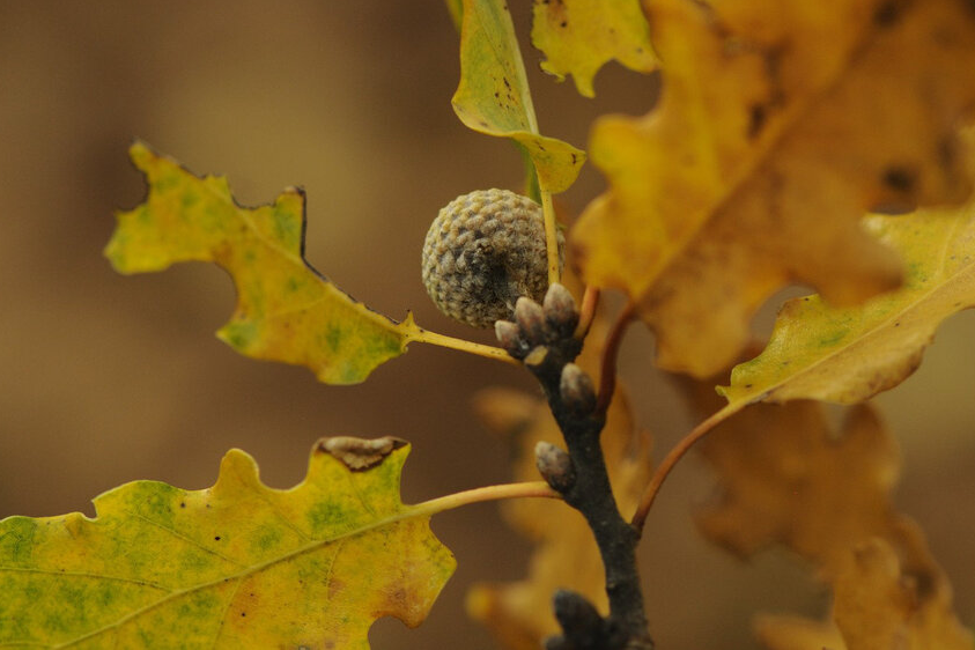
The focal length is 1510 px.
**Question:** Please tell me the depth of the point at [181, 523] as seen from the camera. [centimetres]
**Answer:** ~14.4 centimetres

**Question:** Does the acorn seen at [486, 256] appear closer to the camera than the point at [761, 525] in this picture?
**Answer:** yes

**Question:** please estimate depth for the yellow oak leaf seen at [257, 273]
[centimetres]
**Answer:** ~14.4 centimetres

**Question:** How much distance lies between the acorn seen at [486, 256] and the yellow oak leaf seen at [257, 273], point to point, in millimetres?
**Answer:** ~22 millimetres

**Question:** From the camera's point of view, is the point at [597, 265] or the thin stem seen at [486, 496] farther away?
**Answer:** the thin stem seen at [486, 496]

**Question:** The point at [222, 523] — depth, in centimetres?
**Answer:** ~14.4 centimetres

